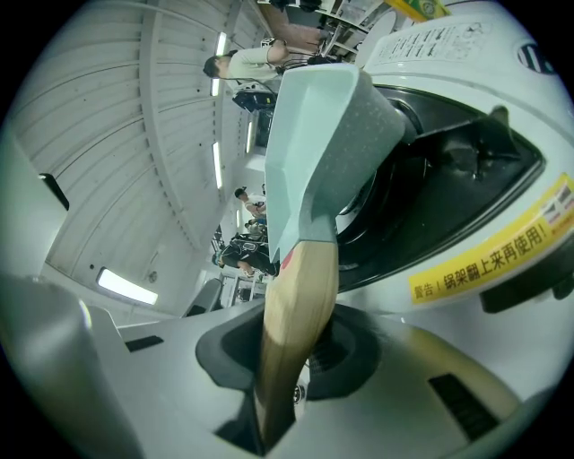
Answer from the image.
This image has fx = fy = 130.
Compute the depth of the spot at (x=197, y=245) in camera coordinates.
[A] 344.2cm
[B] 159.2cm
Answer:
[A] 344.2cm
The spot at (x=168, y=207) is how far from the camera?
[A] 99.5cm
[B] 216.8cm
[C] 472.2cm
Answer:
[B] 216.8cm
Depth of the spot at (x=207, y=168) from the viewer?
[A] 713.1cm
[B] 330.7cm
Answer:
[B] 330.7cm
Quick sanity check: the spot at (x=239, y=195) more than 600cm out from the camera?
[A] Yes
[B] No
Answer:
[B] No
